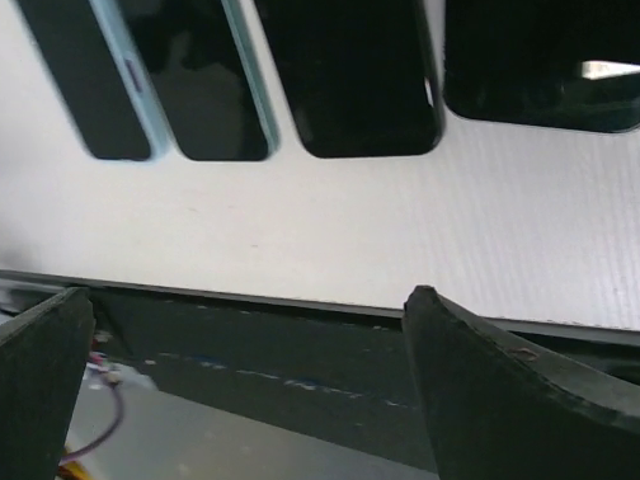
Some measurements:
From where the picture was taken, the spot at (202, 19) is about 254 mm away.
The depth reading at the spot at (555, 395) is 79 mm.
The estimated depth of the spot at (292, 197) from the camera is 305 mm.
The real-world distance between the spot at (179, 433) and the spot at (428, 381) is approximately 531 mm.
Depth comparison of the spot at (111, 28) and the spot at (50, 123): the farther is the spot at (50, 123).
